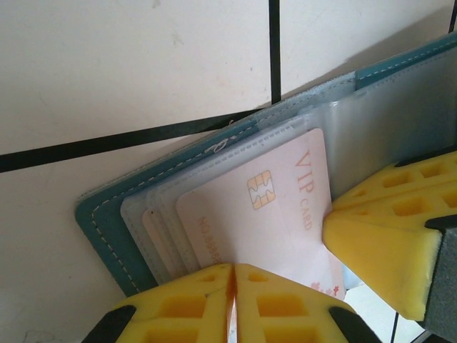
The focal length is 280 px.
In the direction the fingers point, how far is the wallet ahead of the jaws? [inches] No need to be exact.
About 2 in
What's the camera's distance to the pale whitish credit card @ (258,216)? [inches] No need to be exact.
About 4 in
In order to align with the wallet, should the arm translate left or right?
Right
